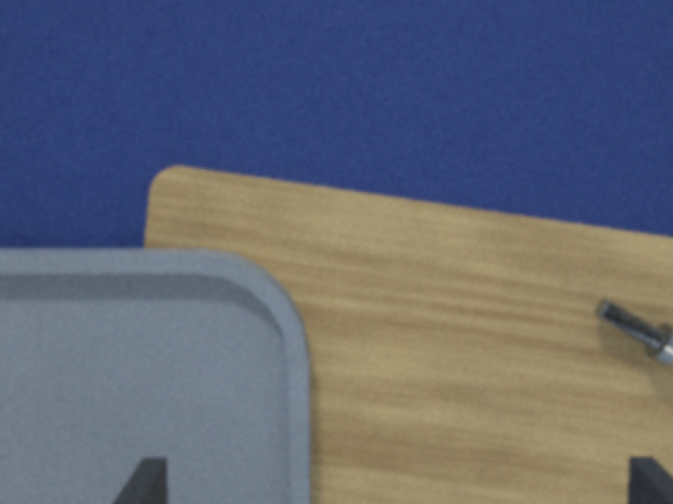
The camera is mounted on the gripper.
The tray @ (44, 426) vs the bolt, closer to tool tip?
Answer:
closer: the bolt
